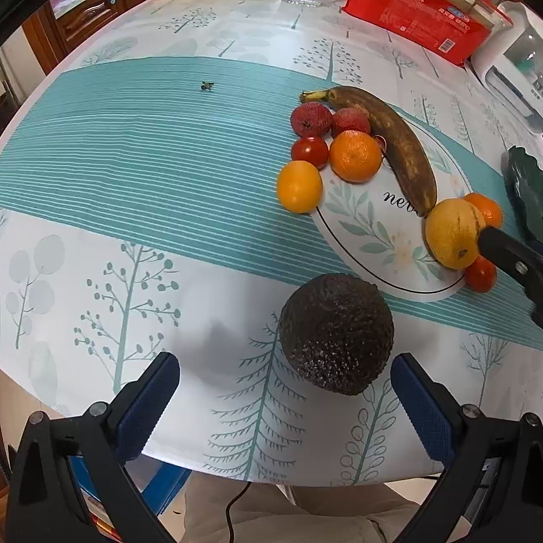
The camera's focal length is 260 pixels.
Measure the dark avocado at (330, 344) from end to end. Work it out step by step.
Physical span: about 5.7 cm
Edge pixels: (314, 384), (358, 278)
Span in pixels = sqrt((358 - 314)^2 + (384 - 278)^2) = 115 px
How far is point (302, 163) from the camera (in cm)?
15.6
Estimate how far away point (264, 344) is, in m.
0.159
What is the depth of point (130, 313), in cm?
14.9
